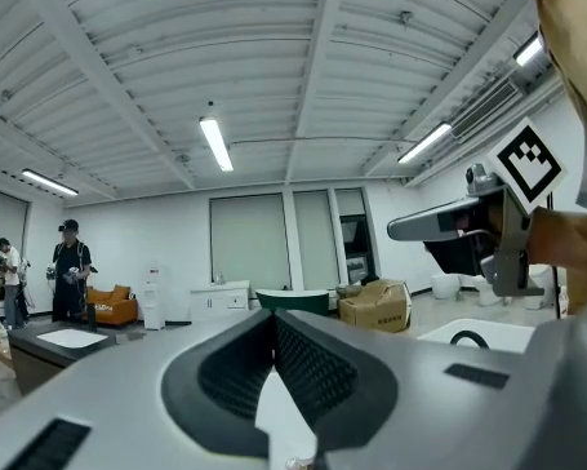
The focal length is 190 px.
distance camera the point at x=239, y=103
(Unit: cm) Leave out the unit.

179.8

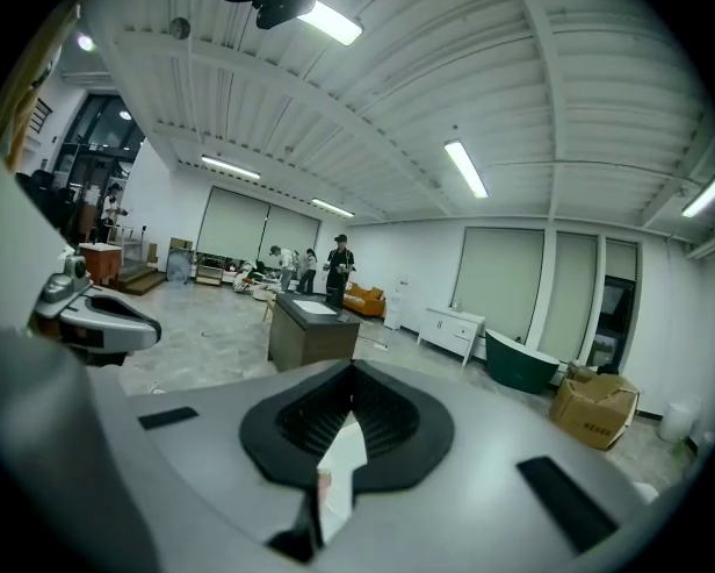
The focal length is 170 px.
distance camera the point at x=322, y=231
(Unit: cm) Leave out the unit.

543.4

